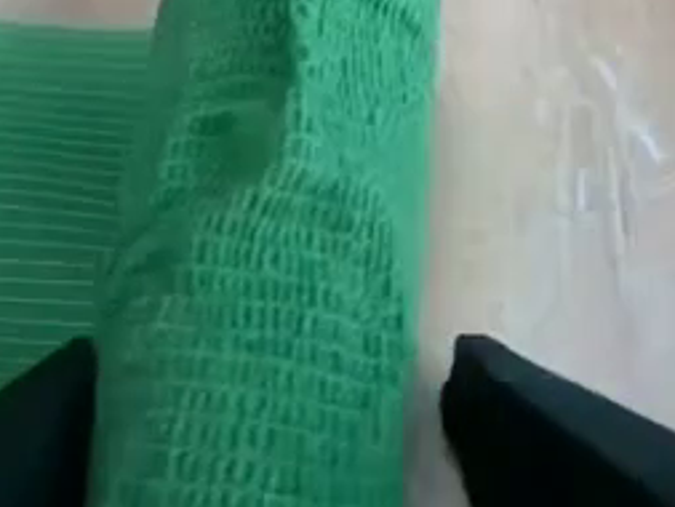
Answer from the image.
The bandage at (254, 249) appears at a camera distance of 0.091 metres.
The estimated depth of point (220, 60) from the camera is 0.104 metres.
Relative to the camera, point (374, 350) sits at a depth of 0.096 metres.
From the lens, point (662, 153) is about 0.129 metres away.
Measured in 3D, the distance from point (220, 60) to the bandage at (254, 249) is 0.027 metres.
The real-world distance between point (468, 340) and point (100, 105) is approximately 0.073 metres.
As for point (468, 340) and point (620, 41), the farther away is point (620, 41).
